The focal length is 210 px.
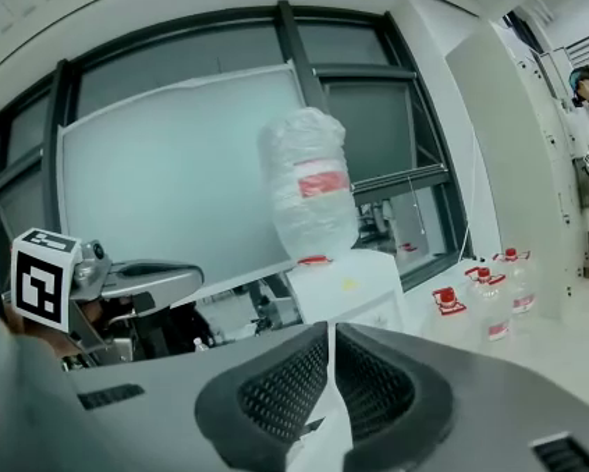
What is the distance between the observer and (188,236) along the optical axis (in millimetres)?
1207

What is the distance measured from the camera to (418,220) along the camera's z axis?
5.166 feet

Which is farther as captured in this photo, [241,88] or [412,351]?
[241,88]

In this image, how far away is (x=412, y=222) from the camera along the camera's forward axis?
1.57 meters

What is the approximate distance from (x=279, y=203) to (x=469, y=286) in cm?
112.0

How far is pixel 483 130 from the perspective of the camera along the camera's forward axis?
36.66 inches

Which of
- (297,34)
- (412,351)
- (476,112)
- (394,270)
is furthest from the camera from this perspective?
(297,34)

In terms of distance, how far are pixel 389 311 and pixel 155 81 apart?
1.95 m

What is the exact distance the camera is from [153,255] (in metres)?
1.19

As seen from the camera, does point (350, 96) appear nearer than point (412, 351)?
No

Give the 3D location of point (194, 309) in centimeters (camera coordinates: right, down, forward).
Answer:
(-63.1, 46.2, 127.0)

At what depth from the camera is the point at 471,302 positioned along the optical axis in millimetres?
866

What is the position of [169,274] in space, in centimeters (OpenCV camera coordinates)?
(-13.3, 4.2, 21.3)

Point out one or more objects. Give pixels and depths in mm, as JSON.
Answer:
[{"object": "dispenser", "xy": [350, 283], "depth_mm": 583}]

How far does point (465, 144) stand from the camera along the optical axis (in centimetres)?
110.5

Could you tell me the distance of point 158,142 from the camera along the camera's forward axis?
3.787 ft

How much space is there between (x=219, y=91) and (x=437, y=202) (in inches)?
74.28

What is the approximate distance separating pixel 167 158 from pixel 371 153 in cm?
136.0
